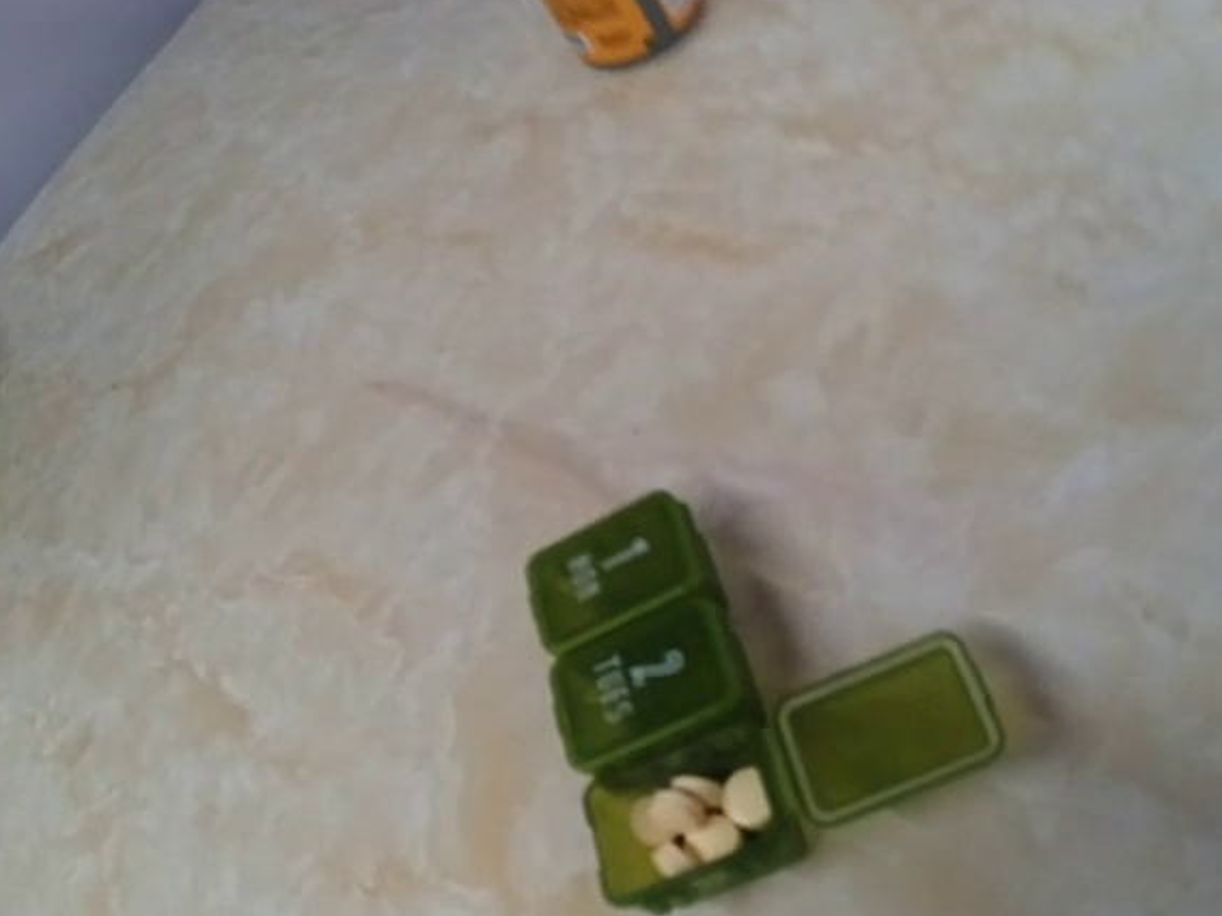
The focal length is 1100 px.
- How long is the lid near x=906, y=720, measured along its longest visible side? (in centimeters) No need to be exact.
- 4 cm end to end.
